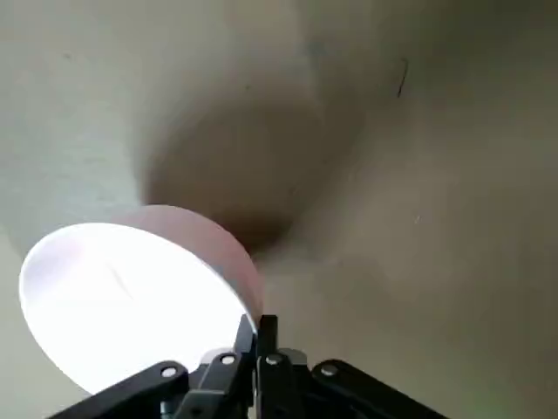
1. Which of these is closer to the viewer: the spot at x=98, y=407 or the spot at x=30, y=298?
It's the spot at x=98, y=407.
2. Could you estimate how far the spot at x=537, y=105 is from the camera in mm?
Close to 194 millimetres.
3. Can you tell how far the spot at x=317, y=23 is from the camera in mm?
Somewhere near 172 millimetres.
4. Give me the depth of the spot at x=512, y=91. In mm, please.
Approximately 190 millimetres.
